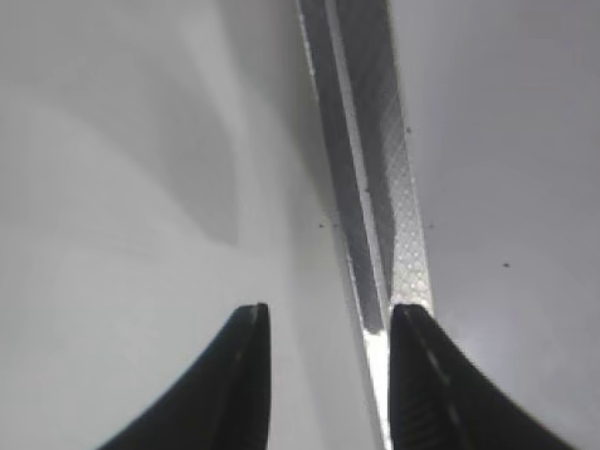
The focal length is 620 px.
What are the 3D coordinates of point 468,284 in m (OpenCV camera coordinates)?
(0.040, 0.014, 0.148)

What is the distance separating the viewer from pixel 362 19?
12.3 cm

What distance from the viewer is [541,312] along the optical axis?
0.15 metres

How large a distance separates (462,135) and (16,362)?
12.2 centimetres

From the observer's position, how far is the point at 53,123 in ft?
0.44

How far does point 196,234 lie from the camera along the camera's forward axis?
5.70 inches

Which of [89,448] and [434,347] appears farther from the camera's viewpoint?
[89,448]

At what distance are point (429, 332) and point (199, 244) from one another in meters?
0.06

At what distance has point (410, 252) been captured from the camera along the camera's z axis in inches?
5.71

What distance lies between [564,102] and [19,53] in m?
0.11

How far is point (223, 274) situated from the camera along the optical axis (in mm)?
149

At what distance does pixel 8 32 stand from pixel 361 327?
0.335 feet

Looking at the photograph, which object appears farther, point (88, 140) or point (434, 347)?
point (88, 140)

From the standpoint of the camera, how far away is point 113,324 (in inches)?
6.12

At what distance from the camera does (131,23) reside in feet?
0.41

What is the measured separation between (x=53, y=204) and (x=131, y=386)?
0.05 meters

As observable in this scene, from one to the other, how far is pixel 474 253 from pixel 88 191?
90 millimetres

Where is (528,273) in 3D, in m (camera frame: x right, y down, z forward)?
(0.054, 0.011, 0.147)

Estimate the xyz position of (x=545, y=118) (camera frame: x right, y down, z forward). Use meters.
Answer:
(0.053, -0.023, 0.131)

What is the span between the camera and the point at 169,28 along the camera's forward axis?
0.411 ft

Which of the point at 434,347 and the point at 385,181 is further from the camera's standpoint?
the point at 385,181
